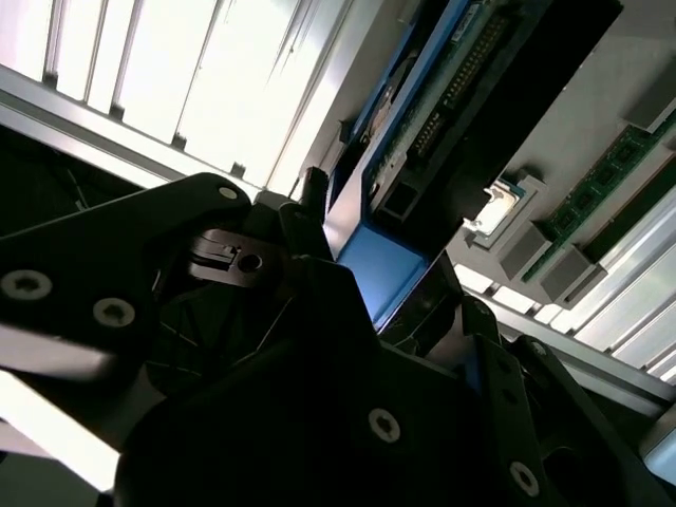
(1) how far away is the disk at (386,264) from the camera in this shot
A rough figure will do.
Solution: 11 centimeters
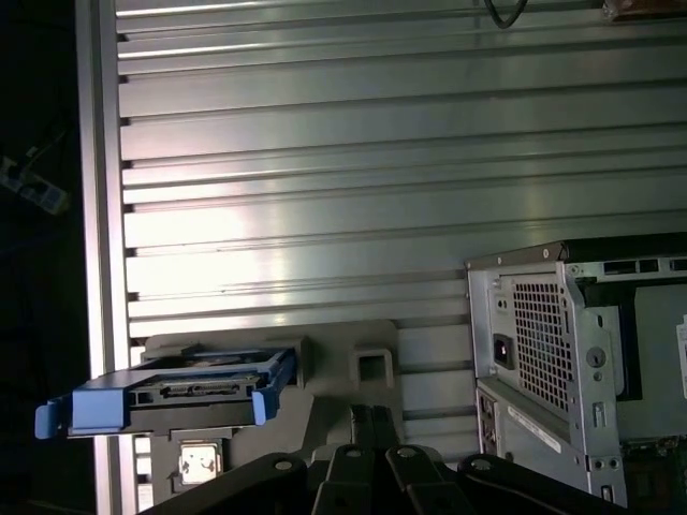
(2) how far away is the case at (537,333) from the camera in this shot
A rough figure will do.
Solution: 27 centimeters
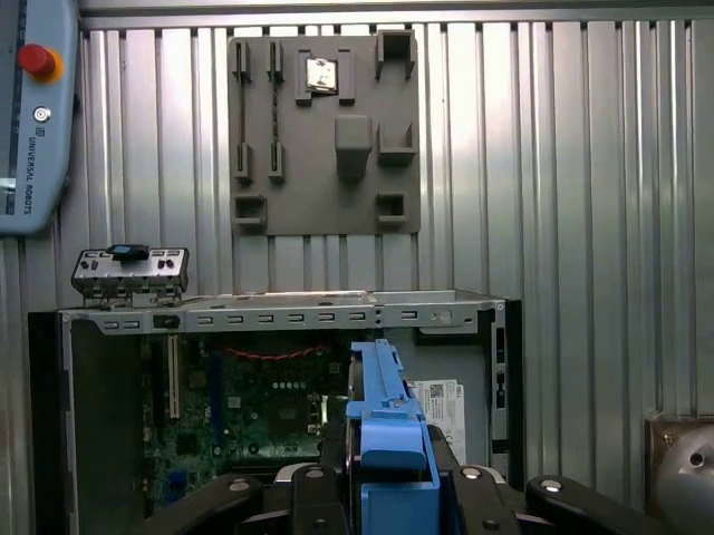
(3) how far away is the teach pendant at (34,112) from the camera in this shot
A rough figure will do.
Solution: 45 centimeters
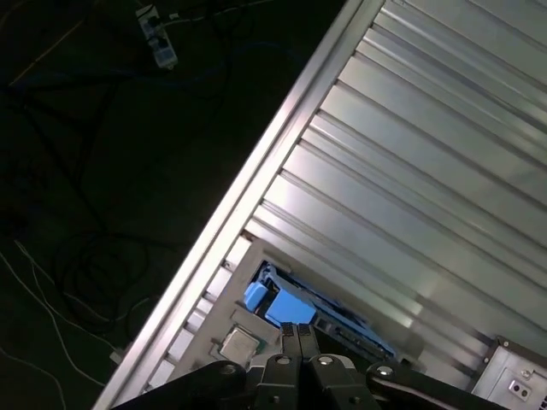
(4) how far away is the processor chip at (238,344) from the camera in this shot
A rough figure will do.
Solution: 35 centimeters
